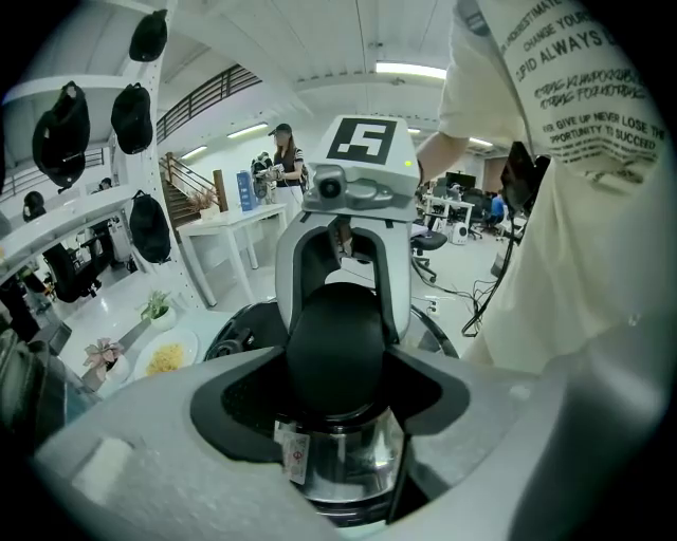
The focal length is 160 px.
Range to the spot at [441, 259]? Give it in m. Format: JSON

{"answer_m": 2.04}

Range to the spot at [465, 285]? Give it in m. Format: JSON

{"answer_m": 1.47}

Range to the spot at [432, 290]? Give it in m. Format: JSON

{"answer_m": 1.44}

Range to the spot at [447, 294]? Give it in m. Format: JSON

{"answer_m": 1.37}

